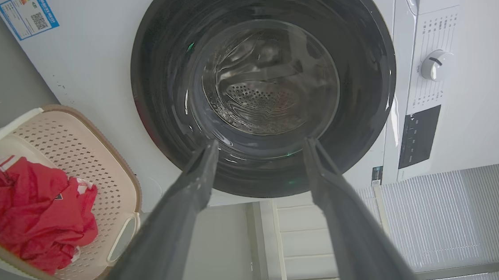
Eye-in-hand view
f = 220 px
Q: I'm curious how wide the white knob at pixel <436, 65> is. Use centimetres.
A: Approx. 5.5 cm.
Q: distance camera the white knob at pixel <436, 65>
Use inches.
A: Approx. 15.8 in.
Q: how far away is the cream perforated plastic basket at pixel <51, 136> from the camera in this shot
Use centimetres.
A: Approx. 42.0 cm.
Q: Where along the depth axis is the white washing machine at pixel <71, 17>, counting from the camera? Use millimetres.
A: Approx. 389 mm.
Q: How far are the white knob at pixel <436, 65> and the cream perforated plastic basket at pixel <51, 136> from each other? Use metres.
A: Approx. 0.765 m.
